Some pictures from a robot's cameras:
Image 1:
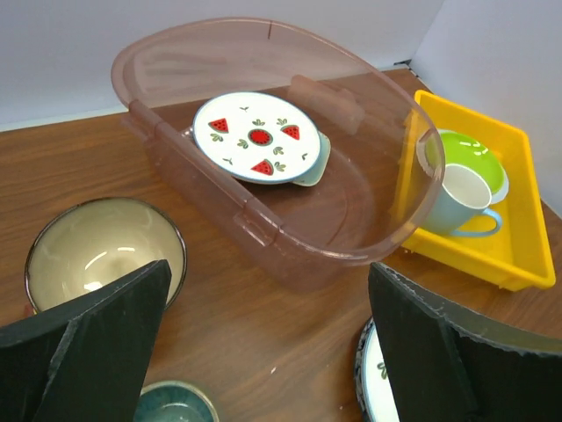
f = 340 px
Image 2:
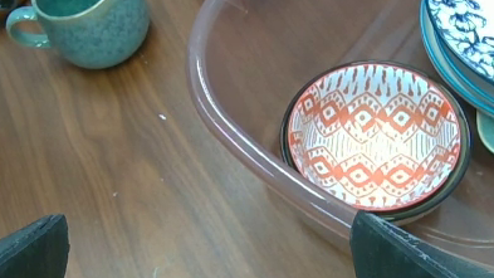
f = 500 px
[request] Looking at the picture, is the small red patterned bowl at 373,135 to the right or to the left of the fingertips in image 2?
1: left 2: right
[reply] 2
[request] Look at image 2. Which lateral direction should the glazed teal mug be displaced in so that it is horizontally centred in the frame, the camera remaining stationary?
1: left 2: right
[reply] 2
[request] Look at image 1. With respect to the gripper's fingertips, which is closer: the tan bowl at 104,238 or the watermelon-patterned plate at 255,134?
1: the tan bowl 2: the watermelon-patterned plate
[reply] 1
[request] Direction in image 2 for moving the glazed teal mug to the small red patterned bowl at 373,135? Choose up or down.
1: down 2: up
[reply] 1
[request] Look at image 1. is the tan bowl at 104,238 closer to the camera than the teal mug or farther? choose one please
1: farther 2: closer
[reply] 2
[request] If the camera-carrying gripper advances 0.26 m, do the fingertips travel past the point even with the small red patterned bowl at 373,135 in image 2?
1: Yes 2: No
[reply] 1
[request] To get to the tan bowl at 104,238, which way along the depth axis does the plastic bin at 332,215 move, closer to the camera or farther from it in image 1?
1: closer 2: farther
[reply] 1
